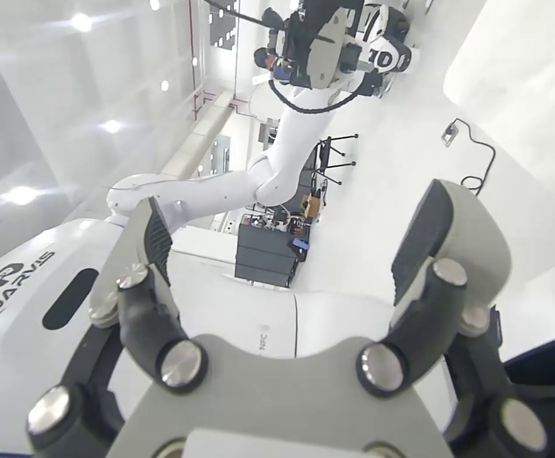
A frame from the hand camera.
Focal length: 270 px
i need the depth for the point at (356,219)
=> roughly 300cm
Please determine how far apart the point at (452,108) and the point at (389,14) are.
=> roughly 142cm
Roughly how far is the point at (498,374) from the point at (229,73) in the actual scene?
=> roughly 899cm
